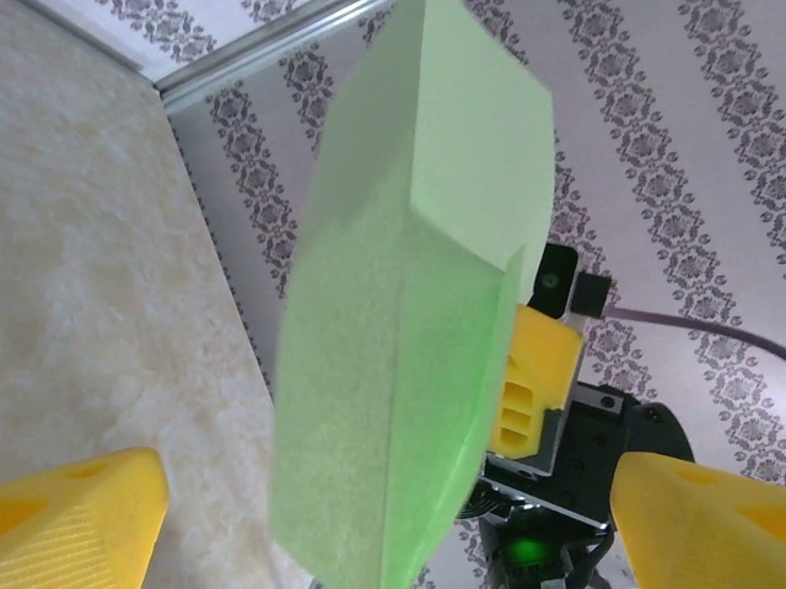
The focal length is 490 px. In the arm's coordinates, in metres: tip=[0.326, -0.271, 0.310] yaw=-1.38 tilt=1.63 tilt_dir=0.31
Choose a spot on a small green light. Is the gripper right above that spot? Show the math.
Small green light: at (528, 547)
Where the gripper would land: left of the picture
Gap right in the picture ≈ 0.193 m
Gap up in the picture ≈ 0.151 m
Picture right, in the arm's axes = (cos(yaw), sin(yaw)) = (cos(-1.38), sin(-1.38)) = (0.190, -0.982)
Picture up, in the arm's axes = (-sin(yaw), cos(yaw)) = (0.982, 0.190)
Move = gap right * picture right + gap up * picture up = 0.193 * (0.190, -0.982) + 0.151 * (0.982, 0.190) = (0.185, -0.161) m
Goal = tip + move = (0.326, -0.271) + (0.185, -0.161) = (0.511, -0.432) m
Length of the move = sqrt(0.185^2 + (-0.161)^2) = 0.245 m
Lined up (within 0.02 m)? 0.245 >= 0.02, so no
